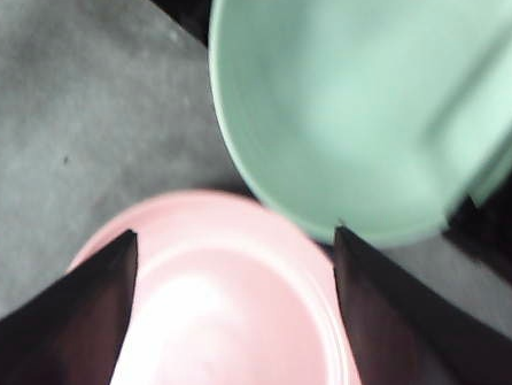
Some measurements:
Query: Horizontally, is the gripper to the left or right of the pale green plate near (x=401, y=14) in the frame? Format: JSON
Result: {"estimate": "left"}
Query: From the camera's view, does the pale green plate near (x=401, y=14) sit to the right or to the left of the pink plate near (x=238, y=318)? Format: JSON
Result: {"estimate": "right"}
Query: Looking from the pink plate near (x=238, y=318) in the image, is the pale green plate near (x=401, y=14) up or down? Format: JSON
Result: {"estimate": "up"}
